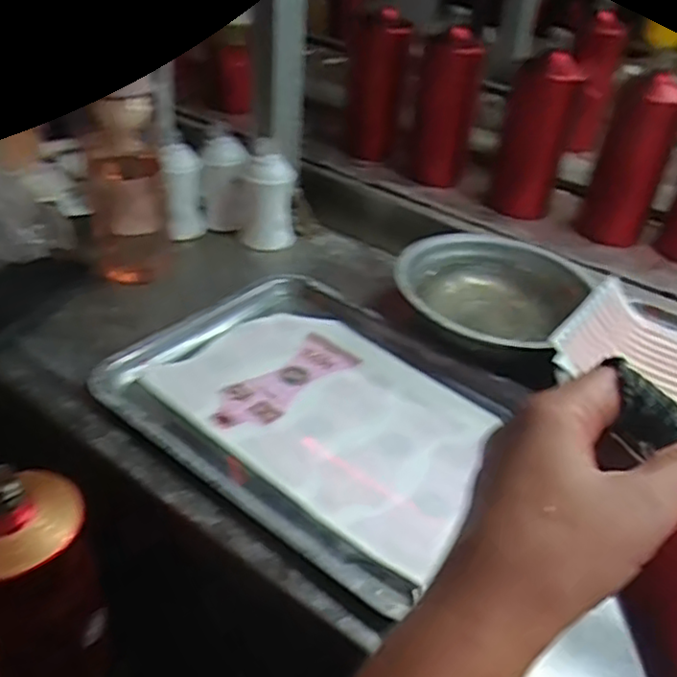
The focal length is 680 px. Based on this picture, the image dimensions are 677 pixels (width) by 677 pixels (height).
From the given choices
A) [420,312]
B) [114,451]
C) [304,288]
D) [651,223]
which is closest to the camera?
[114,451]

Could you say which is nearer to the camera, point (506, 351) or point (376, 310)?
point (506, 351)

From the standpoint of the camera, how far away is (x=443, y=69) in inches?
34.80

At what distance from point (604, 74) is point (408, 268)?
0.61m

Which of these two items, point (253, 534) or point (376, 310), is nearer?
point (253, 534)

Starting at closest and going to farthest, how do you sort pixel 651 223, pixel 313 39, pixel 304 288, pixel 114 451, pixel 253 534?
pixel 253 534
pixel 114 451
pixel 304 288
pixel 651 223
pixel 313 39

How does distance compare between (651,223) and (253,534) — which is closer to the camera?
(253,534)

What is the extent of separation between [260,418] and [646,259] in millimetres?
539

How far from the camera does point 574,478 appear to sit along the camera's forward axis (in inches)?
8.91

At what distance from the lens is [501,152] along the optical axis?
95.1 centimetres

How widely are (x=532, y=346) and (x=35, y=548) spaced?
1.300ft

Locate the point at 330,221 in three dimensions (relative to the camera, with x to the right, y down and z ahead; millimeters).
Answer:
(-12, -177, 1026)

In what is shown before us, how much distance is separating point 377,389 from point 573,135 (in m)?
0.51

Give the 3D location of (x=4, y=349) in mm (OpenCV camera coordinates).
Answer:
(-289, 10, 589)

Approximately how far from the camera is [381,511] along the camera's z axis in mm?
489

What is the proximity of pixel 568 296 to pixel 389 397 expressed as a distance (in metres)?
0.24

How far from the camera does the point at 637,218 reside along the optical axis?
33.79 inches

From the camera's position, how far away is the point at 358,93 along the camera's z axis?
1.00m

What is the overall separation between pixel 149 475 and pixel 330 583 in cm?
15.9

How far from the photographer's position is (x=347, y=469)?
525 millimetres

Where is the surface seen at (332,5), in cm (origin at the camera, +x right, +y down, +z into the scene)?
(-1.5, -78.1, 159.7)

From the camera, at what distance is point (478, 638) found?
0.20 meters

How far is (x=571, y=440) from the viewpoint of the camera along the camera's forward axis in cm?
24.1
